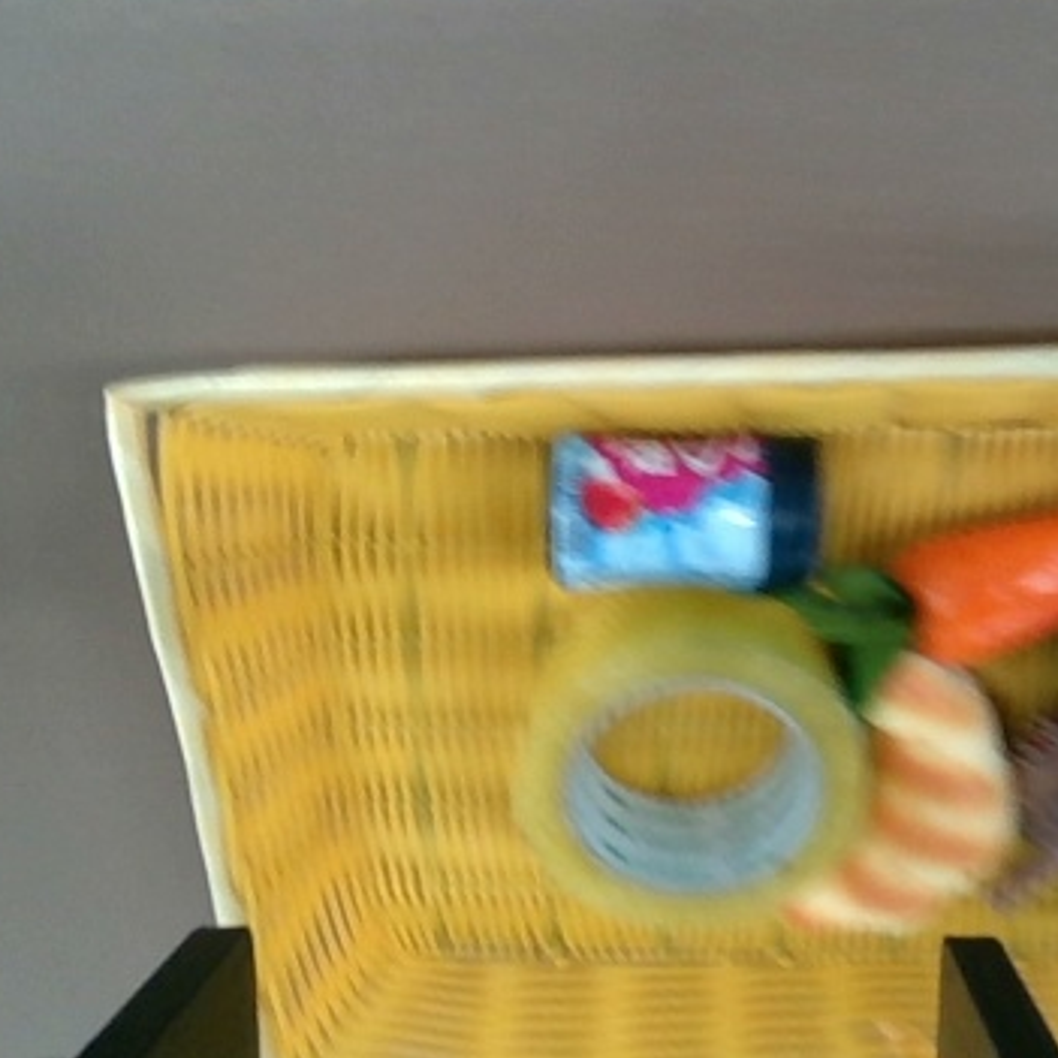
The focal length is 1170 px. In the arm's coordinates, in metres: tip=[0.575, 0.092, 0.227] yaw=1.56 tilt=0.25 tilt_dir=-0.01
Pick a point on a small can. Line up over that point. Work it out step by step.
Small can: pixel (649, 510)
Where the gripper would land: (641, 514)
Error right in the image: about 0.002 m
Error up in the image: about 0.001 m
Image right, in the arm's axes = (cos(yaw), sin(yaw)) = (cos(1.56), sin(1.56)) = (0.011, 1.000)
Image up, in the arm's axes = (-sin(yaw), cos(yaw)) = (-1.000, 0.011)
Move = error right * image right + error up * image up = 0.002 * (0.011, 1.000) + 0.001 * (-1.000, 0.011) = (-0.001, 0.002) m
New position = tip + move = (0.575, 0.092) + (-0.001, 0.002) = (0.574, 0.094) m
Length of the move = sqrt((-0.001)^2 + 0.002^2) = 0.002 m
Lined up to begin with (within 0.02 m)? 0.002 < 0.02, so yes
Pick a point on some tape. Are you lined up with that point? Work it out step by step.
Tape: pixel (661, 670)
Where the gripper would land: (641, 514)
Error right in the image: about 0.005 m
Error up in the image: about -0.049 m
Image right, in the arm's axes = (cos(yaw), sin(yaw)) = (cos(1.56), sin(1.56)) = (0.011, 1.000)
Image up, in the arm's axes = (-sin(yaw), cos(yaw)) = (-1.000, 0.011)
Move = error right * image right + error up * image up = 0.005 * (0.011, 1.000) + (-0.049) * (-1.000, 0.011) = (0.049, 0.004) m
New position = tip + move = (0.575, 0.092) + (0.049, 0.004) = (0.624, 0.096) m
Length of the move = sqrt(0.049^2 + 0.004^2) = 0.049 m
Lined up (within 0.02 m)? 0.049 >= 0.02, so no
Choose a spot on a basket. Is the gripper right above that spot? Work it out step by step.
Basket: pixel (360, 610)
Where the gripper would land: (641, 514)
Error right in the image: about -0.098 m
Error up in the image: about -0.050 m
Image right, in the arm's axes = (cos(yaw), sin(yaw)) = (cos(1.56), sin(1.56)) = (0.011, 1.000)
Image up, in the arm's axes = (-sin(yaw), cos(yaw)) = (-1.000, 0.011)
Move = error right * image right + error up * image up = -0.098 * (0.011, 1.000) + (-0.050) * (-1.000, 0.011) = (0.049, -0.099) m
New position = tip + move = (0.575, 0.092) + (0.049, -0.099) = (0.624, -0.007) m
Length of the move = sqrt(0.049^2 + (-0.099)^2) = 0.110 m
Lined up (within 0.02 m)? 0.110 >= 0.02, so no
